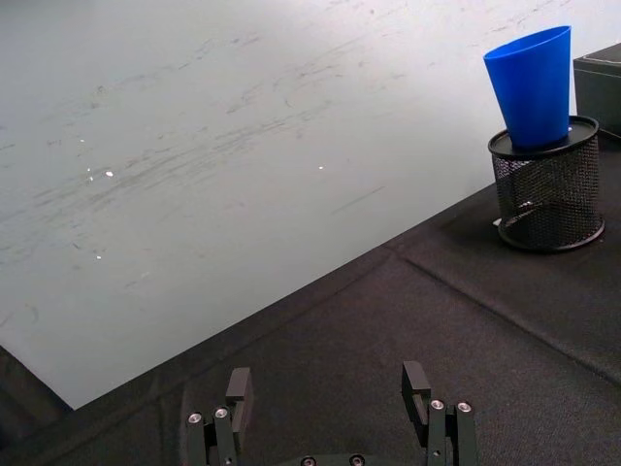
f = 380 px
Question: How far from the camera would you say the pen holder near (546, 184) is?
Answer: About 0.319 meters

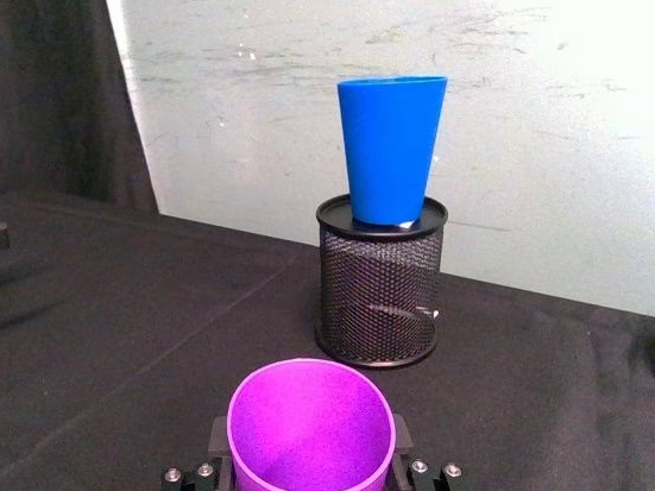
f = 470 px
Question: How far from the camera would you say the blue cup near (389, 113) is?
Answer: About 0.252 meters

